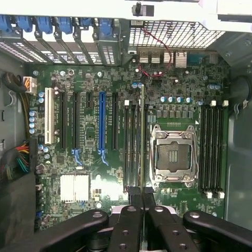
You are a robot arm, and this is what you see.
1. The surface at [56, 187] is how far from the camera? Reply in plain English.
Estimated at 33.5 cm.
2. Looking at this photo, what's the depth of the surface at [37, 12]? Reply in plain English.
The camera is 17.9 cm from the surface at [37, 12].
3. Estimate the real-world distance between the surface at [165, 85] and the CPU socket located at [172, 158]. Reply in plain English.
Roughly 11.8 cm.
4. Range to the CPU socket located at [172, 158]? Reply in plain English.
33.3 cm, roughly.
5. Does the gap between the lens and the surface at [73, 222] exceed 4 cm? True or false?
true
